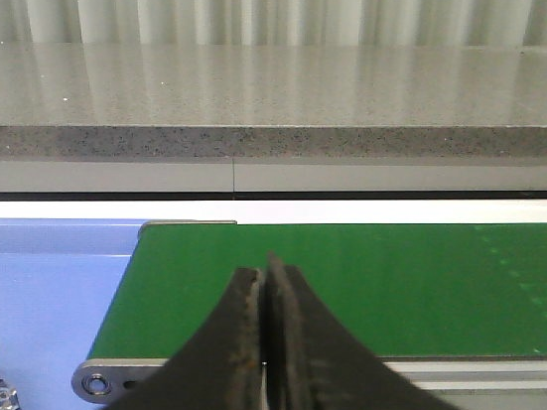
Report the depth value at the spot at column 103, row 310.
Answer: Around 0.403m
Report the depth value at the spot at column 367, row 10.
Answer: Around 1.012m
Report the depth value at the spot at column 504, row 173.
Answer: Around 0.599m
Report the depth value at the spot at column 301, row 133.
Answer: Around 0.558m
Report the depth value at the spot at column 486, row 310.
Answer: Around 0.308m
Report the depth value at the spot at column 353, row 359.
Answer: Around 0.074m
Distance of the spot at column 504, row 173 relative to the spot at column 353, row 359?
Answer: Around 0.593m
